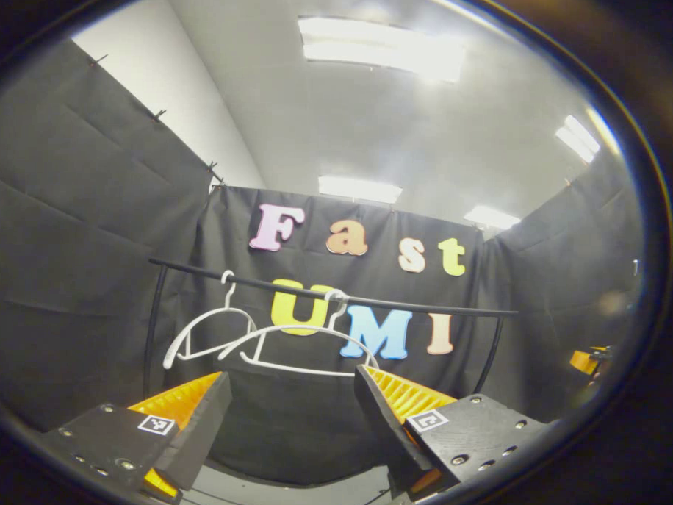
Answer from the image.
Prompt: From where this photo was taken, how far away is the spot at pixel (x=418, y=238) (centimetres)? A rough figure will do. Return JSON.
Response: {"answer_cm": 147}

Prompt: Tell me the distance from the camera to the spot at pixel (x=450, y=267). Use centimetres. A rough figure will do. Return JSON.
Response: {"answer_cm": 141}

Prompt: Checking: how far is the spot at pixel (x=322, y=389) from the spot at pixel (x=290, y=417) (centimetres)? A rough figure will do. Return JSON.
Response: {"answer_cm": 23}

